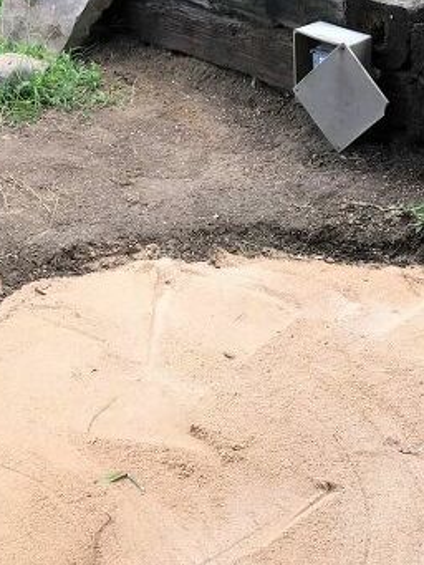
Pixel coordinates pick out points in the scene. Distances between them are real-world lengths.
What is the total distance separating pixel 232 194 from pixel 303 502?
1.62 m

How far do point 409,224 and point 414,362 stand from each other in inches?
29.6

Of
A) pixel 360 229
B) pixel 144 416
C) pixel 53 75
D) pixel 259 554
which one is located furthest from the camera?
pixel 53 75

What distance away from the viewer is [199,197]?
12.5 feet

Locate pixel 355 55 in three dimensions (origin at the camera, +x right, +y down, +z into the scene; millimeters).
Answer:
(491, -772, 3827)

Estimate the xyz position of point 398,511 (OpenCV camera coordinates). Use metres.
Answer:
(0.41, 0.50, 2.36)

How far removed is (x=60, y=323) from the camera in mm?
3134

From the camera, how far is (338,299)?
3.16 metres

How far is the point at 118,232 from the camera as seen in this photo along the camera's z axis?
3.63 meters

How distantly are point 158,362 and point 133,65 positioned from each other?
2.34 meters

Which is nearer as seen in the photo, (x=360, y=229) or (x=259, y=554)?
(x=259, y=554)

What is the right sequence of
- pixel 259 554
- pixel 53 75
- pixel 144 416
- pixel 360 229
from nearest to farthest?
pixel 259 554, pixel 144 416, pixel 360 229, pixel 53 75

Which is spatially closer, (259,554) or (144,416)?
(259,554)

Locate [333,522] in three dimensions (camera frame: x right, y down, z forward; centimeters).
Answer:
(26, 52, 234)

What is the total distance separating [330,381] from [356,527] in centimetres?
54

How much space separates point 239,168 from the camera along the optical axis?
4.02m

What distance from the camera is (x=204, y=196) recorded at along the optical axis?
3826 millimetres

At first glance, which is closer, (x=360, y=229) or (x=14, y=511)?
(x=14, y=511)

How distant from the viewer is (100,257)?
138 inches

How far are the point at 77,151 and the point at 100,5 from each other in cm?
98

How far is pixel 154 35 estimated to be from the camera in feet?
16.4

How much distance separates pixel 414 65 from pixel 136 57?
1580mm

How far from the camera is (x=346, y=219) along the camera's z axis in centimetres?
357
